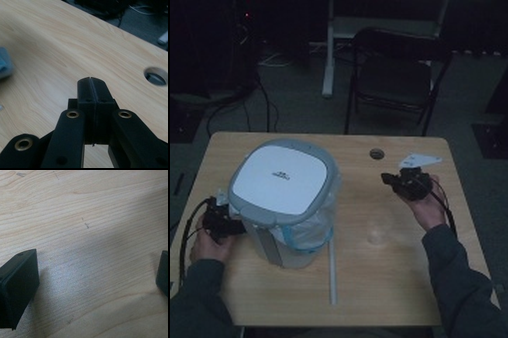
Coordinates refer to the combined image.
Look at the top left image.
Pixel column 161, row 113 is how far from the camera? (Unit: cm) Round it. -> 25 cm.
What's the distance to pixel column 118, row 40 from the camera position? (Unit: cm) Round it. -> Pixel column 118, row 40 sits about 36 cm away.
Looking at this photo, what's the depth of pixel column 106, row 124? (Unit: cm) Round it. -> Maybe 8 cm.
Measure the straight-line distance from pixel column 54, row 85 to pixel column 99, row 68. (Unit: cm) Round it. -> Looks like 9 cm.
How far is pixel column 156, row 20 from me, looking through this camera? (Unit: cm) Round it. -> That's 163 cm.
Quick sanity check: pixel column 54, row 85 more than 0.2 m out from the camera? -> Yes
